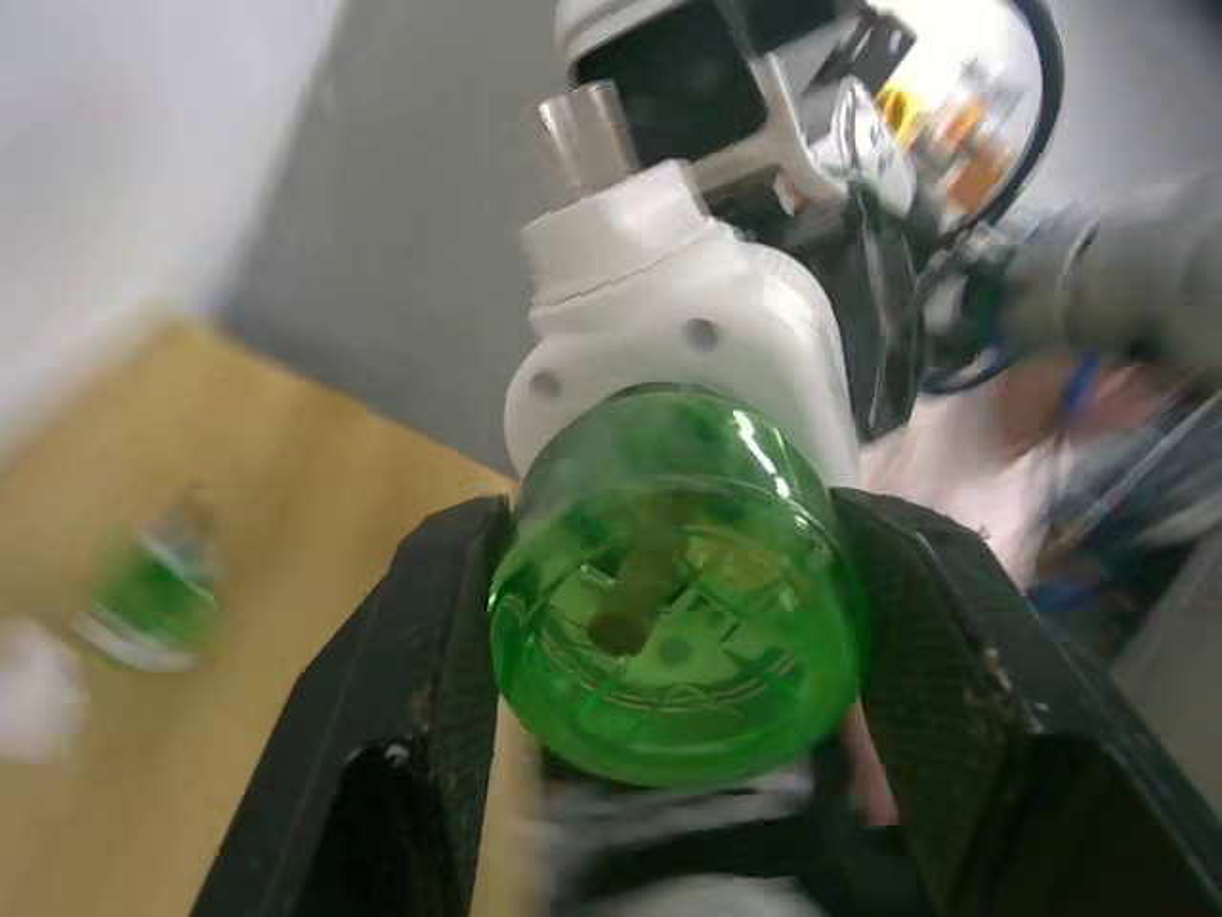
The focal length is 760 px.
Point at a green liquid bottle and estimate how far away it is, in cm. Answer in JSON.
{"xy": [680, 629], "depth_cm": 8.4}
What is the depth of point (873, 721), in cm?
8.6
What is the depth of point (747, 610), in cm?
8.2
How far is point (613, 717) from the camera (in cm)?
8.9
